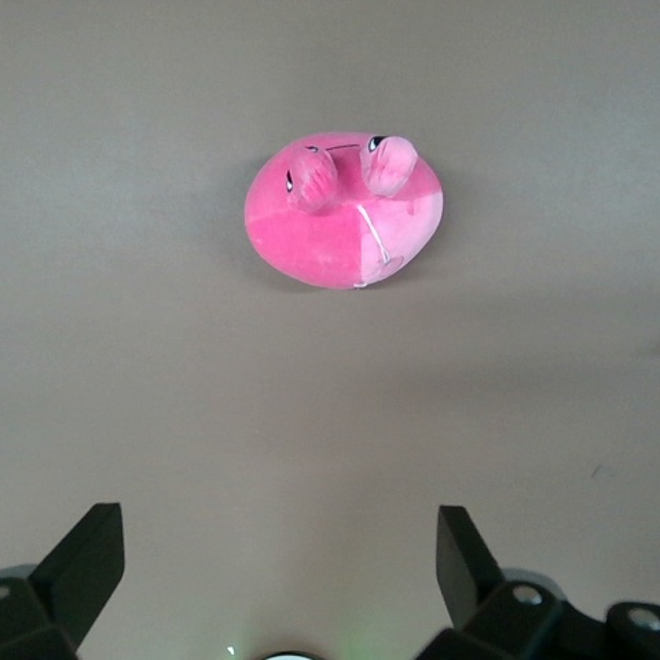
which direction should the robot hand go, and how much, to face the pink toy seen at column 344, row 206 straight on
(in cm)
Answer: 4 cm right; 15 cm up
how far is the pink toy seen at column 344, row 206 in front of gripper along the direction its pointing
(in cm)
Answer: 30 cm
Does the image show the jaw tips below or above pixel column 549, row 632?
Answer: above
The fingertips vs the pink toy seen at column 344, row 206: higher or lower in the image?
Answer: lower
